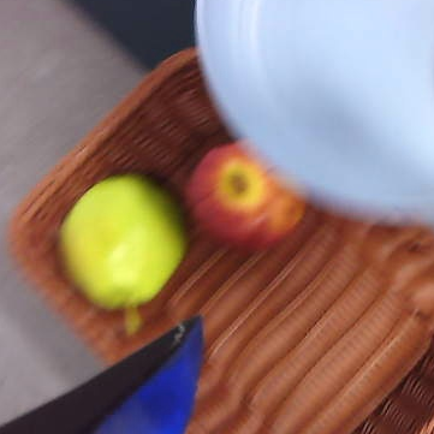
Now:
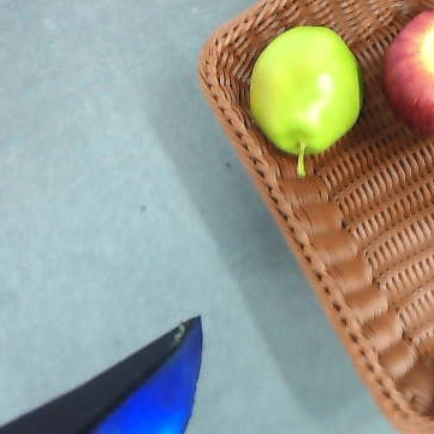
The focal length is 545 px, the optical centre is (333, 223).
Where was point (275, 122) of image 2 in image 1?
[95, 285]
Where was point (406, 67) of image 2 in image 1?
[208, 205]
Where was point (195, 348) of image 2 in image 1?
on the gripper
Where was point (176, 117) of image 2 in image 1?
[13, 282]
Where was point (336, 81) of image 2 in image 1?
[145, 232]
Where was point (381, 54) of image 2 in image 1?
hidden
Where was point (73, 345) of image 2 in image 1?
out of view
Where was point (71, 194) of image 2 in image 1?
out of view
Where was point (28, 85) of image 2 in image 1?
out of view
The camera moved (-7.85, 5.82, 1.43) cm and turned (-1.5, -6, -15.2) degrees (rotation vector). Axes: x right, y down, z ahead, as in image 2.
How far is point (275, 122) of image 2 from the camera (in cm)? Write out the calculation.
Same point in image 1: (95, 285)
Lens distortion: small
Without the rotation = (95, 285) rotated by (1.5, 6, 15.2) degrees = (154, 214)
Parallax in x = 154 - 275 = -121 px
Pixels from centre = 154 - 333 = -179 px
Depth = (focal length · move right - pixels from centre · move ahead) / parallax = (545 · (-7.85) - (-179) · 1.43) / (-121) = (-4278.25 - (-255.97)) / (-121) = -4022.28 / (-121) = 33.2 cm
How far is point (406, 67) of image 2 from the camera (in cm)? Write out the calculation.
Same point in image 1: (208, 205)
Lens distortion: small
Without the rotation = (208, 205) rotated by (1.5, 6, 15.2) degrees = (277, 167)
Parallax in x = 277 - 406 = -129 px
Pixels from centre = 277 - 333 = -56 px
Depth = (focal length · move right - pixels from centre · move ahead) / parallax = (545 · (-7.85) - (-56) · 1.43) / (-129) = (-4278.25 - (-80.08)) / (-129) = -4198.17 / (-129) = 32.5 cm
